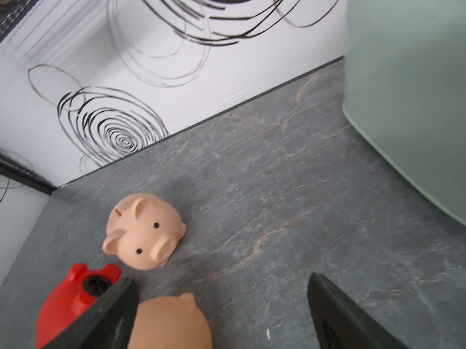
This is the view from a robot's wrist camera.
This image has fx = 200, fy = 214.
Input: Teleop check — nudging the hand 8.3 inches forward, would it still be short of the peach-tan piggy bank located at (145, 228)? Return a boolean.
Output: False
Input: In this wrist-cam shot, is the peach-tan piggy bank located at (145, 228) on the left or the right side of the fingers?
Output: Left.
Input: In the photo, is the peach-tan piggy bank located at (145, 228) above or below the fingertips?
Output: Above.
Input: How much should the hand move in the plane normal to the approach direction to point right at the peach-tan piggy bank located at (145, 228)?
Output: 4.3 inches left and 3.5 inches down.
